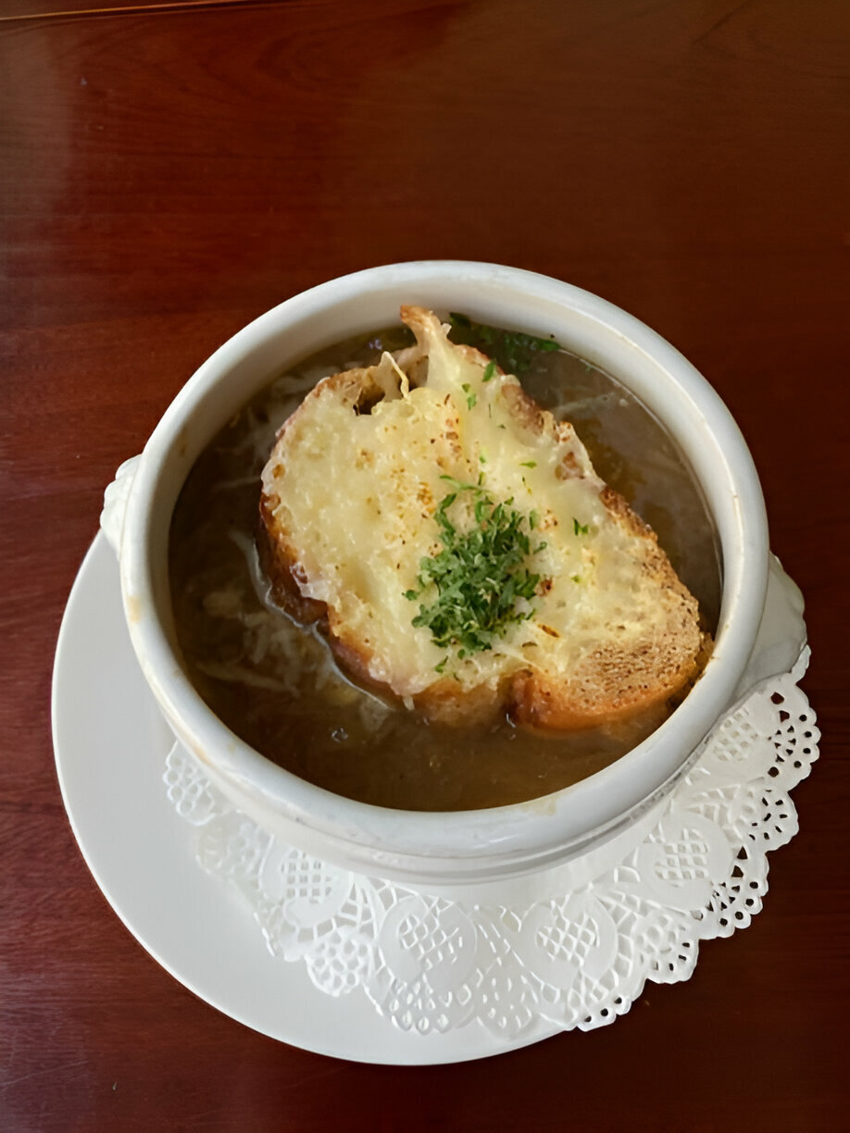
Estimate how far from the lens the white saucer plate is. A rough figure will do.
Answer: approx. 34 centimeters
What does the toasted bread slice measure across? A rough figure will do.
Answer: approx. 7 centimeters
Quick one: depth of the white paper doily? A rough figure will do.
Answer: approx. 32 centimeters
